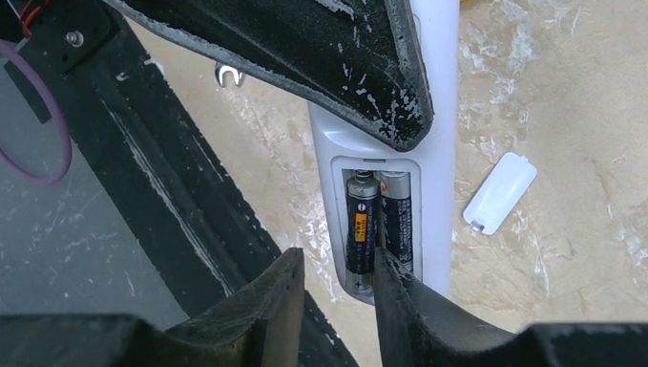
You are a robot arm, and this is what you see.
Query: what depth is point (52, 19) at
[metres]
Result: About 0.372 m from the camera.
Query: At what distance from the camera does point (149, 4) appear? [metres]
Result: Looks like 0.093 m.
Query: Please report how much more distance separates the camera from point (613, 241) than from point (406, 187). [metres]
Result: Point (613, 241) sits 0.160 m further back.
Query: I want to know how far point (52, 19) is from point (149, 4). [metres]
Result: approx 0.358 m
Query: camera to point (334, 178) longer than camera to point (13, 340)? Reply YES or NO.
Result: YES.
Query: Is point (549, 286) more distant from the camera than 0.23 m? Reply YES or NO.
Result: YES.
